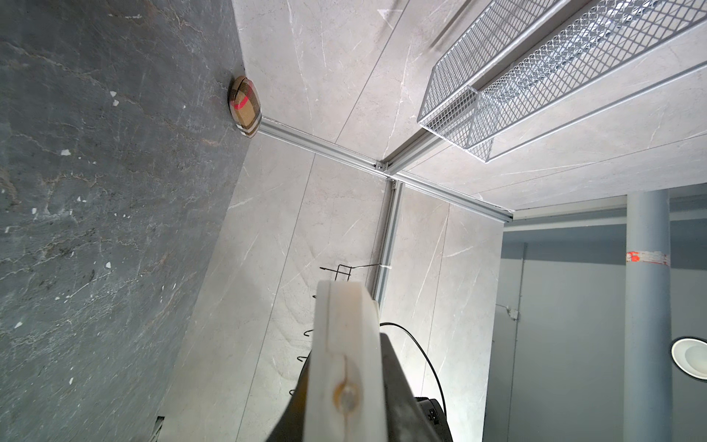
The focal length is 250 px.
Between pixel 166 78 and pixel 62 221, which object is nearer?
pixel 62 221

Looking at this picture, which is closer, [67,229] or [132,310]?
[67,229]

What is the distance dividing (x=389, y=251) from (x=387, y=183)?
216mm

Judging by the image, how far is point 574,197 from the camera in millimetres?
707

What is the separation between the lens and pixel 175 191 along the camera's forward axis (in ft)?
1.09

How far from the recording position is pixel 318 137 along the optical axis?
2.461ft

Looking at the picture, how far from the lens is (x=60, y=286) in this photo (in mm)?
192

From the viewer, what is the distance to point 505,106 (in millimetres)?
379

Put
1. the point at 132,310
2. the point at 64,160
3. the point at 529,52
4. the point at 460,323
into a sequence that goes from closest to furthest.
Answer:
the point at 64,160, the point at 132,310, the point at 529,52, the point at 460,323

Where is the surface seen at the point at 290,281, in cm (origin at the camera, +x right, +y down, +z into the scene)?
(-18.0, 19.4, 71.5)

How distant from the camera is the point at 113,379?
0.31 metres

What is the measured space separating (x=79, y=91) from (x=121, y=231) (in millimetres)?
133

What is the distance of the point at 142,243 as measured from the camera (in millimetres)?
288

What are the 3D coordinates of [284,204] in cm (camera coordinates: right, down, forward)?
(-20.4, -1.4, 73.9)

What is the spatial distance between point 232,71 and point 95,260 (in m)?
0.32

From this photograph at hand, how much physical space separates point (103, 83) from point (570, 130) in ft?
2.14

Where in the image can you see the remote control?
(344, 336)

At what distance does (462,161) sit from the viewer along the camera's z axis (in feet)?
2.20
